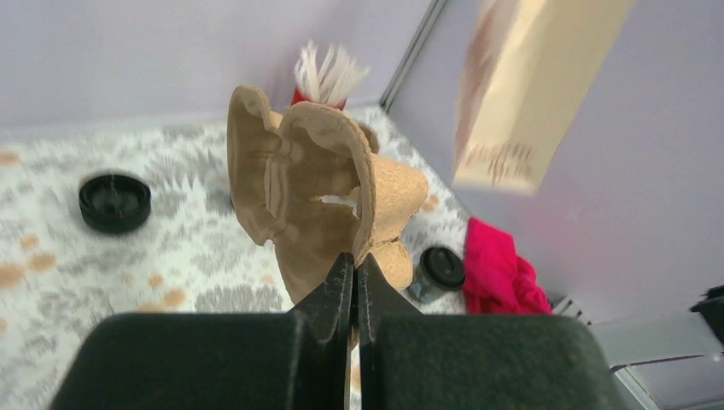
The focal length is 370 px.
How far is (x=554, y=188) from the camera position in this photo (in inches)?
33.11

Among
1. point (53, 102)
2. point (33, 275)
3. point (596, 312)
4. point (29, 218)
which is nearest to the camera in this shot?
point (33, 275)

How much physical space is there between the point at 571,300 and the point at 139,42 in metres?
1.04

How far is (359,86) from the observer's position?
1.02m

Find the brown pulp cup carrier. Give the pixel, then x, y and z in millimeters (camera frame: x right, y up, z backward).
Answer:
[317,189], at (-22, 9, -171)

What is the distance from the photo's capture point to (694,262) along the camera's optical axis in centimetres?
68.4

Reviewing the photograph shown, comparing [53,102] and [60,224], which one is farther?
[53,102]

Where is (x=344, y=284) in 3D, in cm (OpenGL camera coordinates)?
(-0.5, -2.2, -10.4)

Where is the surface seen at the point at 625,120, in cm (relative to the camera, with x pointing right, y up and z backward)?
(50.9, 17.3, -70.7)

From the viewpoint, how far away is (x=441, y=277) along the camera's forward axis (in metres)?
0.62

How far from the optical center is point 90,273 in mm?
514

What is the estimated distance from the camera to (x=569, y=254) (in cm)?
85.5

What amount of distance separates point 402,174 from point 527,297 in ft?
2.26

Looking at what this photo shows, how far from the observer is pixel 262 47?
74.2 centimetres

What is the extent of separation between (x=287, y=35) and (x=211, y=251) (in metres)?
0.46

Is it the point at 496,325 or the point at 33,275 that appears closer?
the point at 496,325

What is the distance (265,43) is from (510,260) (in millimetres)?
718

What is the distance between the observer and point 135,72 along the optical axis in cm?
62.8
